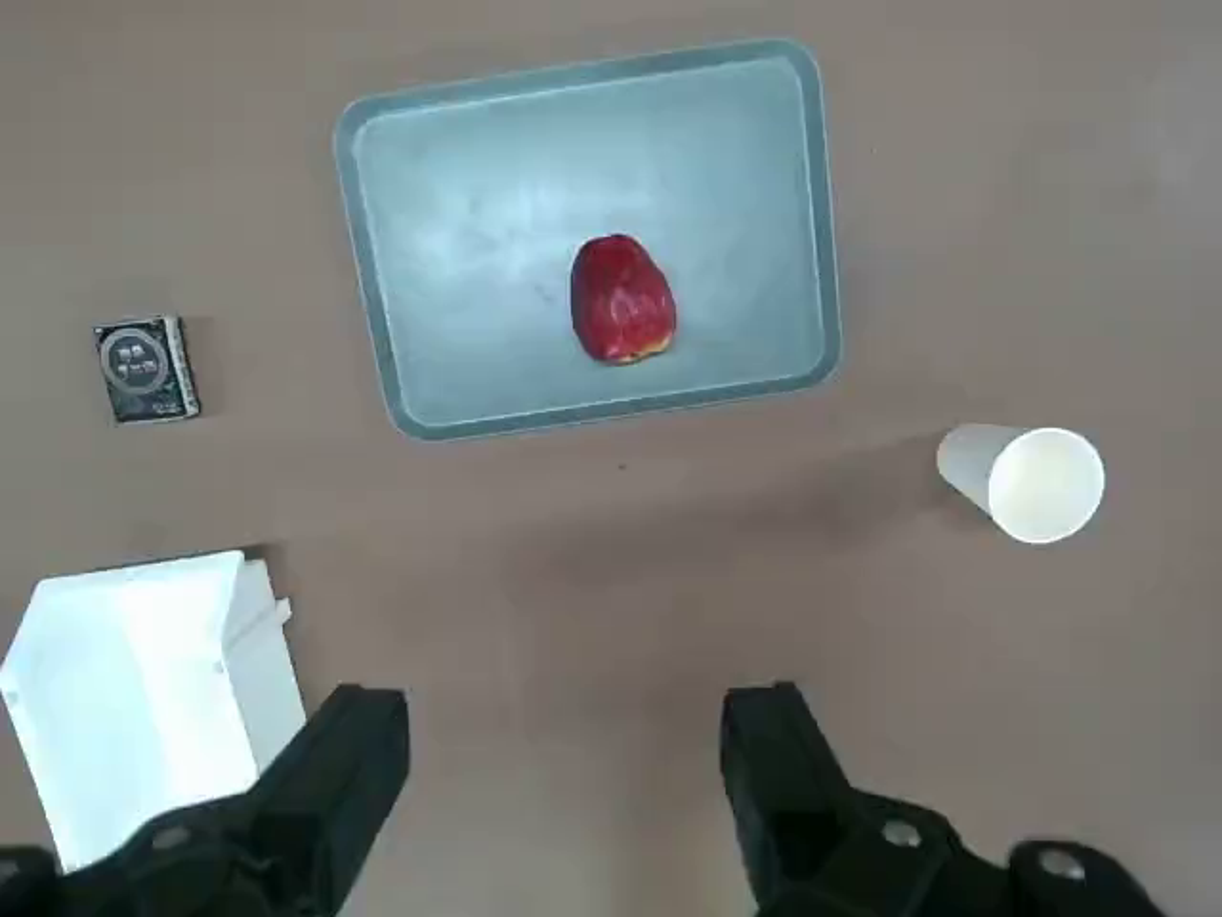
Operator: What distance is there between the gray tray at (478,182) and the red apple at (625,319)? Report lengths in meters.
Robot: 0.165
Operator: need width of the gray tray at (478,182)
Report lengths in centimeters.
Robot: 35.3
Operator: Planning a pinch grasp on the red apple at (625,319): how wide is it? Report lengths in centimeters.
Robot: 6.8
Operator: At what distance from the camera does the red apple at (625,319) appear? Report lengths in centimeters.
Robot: 48.1
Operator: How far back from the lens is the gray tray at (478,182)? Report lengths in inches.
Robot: 21.1
